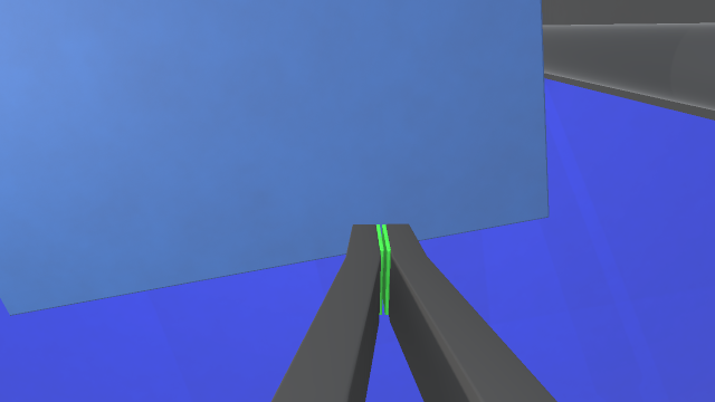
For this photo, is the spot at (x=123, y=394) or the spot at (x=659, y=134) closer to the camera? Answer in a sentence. In the comparison between the spot at (x=123, y=394) and the spot at (x=659, y=134), the closer to the camera is the spot at (x=659, y=134).
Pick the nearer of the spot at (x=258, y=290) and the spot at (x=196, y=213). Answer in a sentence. Checking the spot at (x=258, y=290) against the spot at (x=196, y=213), the one with less depth is the spot at (x=196, y=213).
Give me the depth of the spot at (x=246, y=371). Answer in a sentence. Seen from the camera, the spot at (x=246, y=371) lies at a depth of 1.54 metres.
